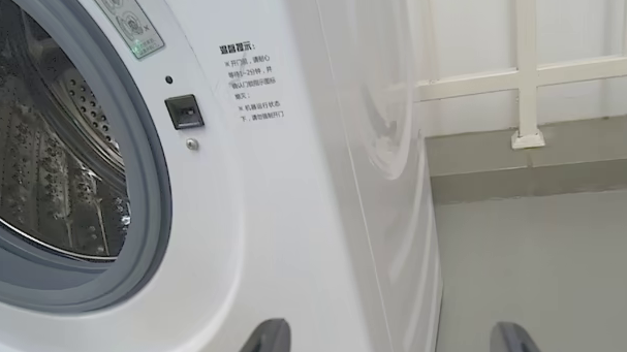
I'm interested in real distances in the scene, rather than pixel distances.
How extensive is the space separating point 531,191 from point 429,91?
309mm

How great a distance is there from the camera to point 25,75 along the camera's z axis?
713 mm

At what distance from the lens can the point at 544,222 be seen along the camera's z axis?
3.149ft

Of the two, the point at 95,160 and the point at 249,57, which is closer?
the point at 249,57

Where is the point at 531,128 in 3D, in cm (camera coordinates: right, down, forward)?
(46.1, -10.2, 105.8)

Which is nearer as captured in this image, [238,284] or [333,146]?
[333,146]

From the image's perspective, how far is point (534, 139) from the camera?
1073 millimetres

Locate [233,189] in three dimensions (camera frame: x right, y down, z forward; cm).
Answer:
(-5.5, 1.0, 36.6)

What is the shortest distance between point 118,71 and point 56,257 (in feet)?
0.88

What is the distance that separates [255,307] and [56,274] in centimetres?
23.2

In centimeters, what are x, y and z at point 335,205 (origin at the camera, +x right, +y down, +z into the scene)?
(1.5, 2.0, 33.8)

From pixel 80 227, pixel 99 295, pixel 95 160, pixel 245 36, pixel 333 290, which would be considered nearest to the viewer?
pixel 245 36

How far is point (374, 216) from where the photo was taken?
1.353 ft

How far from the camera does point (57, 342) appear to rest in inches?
19.96

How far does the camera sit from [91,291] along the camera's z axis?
46.5cm

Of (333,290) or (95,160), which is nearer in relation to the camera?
(333,290)

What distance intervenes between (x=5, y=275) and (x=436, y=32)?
2.845 feet

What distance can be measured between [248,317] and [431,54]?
2.689 feet

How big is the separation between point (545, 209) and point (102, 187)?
31.94 inches

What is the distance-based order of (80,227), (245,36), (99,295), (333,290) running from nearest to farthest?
(245,36) → (333,290) → (99,295) → (80,227)

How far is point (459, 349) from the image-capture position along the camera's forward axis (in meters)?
0.69

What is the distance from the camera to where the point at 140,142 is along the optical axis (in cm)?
37.3

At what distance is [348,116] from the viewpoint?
1.224 ft
